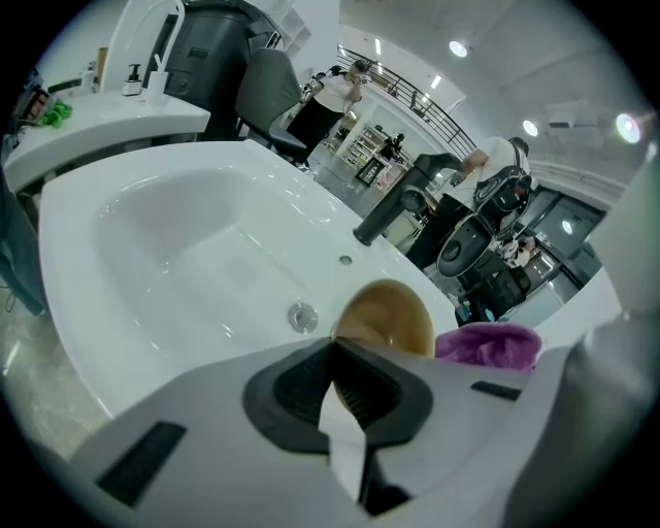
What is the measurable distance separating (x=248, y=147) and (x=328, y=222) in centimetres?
23.2

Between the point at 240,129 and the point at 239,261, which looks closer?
the point at 239,261

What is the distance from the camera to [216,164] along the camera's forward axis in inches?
6.98

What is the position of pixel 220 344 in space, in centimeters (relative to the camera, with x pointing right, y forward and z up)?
(-12.5, 14.3, -9.4)

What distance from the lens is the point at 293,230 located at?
8.97 inches

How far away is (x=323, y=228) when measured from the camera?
237 mm

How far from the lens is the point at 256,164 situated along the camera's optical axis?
0.770 ft

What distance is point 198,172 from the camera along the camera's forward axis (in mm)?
151

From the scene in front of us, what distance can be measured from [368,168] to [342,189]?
1.724 metres

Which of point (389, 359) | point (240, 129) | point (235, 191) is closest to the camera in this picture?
point (389, 359)

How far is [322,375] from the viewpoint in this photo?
0.307ft

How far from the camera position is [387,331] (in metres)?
0.139

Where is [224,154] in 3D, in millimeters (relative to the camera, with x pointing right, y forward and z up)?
(-179, 200, 183)

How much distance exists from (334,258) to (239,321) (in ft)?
0.507

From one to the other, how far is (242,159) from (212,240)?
0.498 feet

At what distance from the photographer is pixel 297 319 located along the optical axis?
0.679 ft

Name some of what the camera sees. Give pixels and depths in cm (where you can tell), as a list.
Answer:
- round drain [301, 317]
- bowl [390, 315]: 14.0 cm

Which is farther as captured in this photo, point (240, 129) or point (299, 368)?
point (240, 129)
